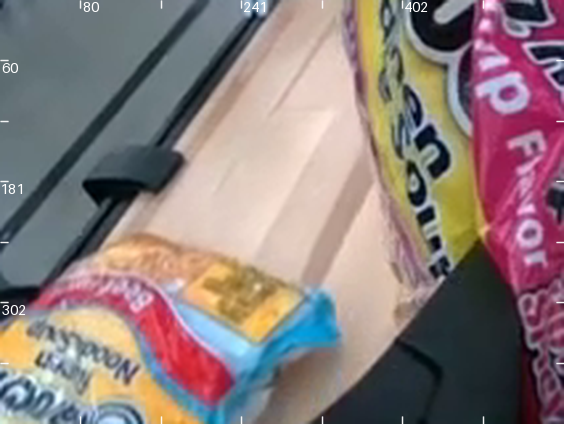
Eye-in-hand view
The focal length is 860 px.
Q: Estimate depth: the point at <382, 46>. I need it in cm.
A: ~11.7cm
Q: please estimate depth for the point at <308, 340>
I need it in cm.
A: ~32.0cm
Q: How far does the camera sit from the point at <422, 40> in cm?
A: ~10.4cm
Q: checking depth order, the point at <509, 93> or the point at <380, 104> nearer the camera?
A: the point at <509, 93>
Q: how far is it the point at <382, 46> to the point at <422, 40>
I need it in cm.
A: ~1.3cm
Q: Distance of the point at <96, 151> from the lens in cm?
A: ~217.3cm
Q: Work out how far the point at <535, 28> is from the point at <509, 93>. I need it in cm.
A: ~0.9cm
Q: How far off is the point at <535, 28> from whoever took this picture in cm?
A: ~9.1cm
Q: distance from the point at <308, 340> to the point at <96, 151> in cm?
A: ~191.3cm
